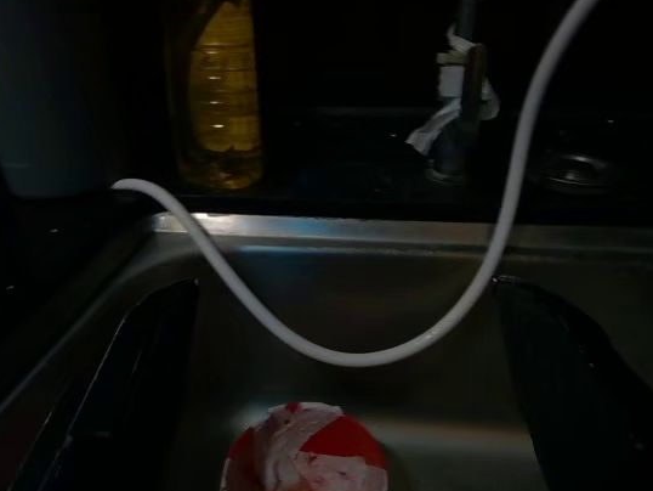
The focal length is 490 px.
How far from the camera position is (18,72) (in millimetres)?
346

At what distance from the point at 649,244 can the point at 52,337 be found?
420mm

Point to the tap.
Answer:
(461, 68)

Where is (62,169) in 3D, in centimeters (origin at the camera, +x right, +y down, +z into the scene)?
(-21.6, -6.2, 38.6)

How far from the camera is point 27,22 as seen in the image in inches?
13.07

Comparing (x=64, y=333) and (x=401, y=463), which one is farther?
(x=401, y=463)

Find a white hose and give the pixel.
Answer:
[314,351]

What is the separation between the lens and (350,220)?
399mm

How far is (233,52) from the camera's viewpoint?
382 mm

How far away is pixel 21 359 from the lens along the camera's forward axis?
267 mm

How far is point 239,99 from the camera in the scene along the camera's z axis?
15.70 inches

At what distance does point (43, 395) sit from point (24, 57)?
24.2cm

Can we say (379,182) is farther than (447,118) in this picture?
Yes

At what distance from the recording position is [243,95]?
397mm

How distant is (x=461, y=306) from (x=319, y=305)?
0.374ft

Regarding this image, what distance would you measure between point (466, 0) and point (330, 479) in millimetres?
390

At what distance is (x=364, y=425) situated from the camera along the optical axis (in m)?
0.45

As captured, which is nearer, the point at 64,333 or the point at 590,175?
the point at 64,333

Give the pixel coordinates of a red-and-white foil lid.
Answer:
[304, 467]

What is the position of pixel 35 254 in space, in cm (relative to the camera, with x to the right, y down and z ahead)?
(-20.1, 0.6, 32.8)
